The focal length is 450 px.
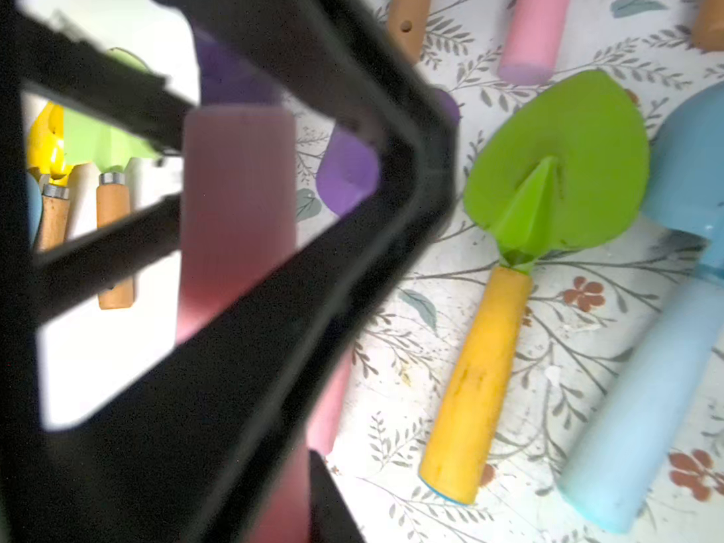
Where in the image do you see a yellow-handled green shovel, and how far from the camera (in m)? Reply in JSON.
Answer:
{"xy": [554, 175], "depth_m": 0.238}

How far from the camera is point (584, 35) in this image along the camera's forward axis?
270 millimetres

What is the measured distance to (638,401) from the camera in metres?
0.224

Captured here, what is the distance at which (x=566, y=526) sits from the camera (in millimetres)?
244

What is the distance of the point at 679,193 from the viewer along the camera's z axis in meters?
0.235

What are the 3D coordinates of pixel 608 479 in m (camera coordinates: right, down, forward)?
(0.092, 0.075, 0.221)

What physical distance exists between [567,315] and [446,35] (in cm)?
16.0

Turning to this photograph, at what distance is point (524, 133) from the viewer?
257 mm

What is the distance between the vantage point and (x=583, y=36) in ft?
0.887

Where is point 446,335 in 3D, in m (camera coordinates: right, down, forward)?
(0.040, 0.029, 0.259)

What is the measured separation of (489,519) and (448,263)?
11.4 cm

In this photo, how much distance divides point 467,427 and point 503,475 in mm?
37

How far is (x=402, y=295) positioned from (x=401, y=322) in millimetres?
14

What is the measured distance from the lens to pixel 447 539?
0.814 ft

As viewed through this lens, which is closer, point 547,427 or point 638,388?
point 638,388

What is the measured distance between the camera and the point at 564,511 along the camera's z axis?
245mm

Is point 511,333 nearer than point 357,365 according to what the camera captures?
Yes
